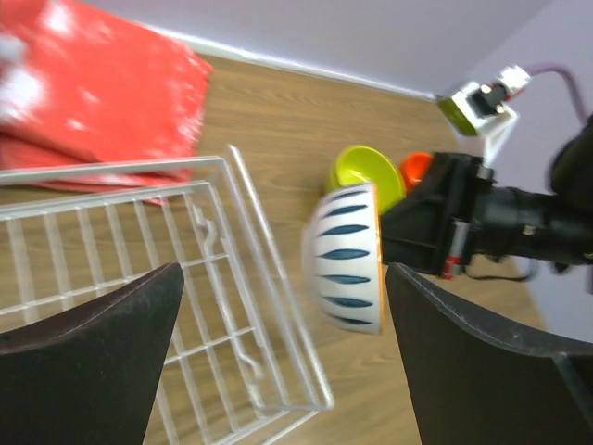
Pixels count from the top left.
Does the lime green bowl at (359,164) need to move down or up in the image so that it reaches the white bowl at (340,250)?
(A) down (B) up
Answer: (A) down
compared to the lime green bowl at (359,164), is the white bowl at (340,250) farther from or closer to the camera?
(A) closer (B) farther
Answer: (A) closer
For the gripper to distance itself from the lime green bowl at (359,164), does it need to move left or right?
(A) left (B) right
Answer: (A) left
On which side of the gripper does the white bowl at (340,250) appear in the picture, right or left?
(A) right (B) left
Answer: (A) right
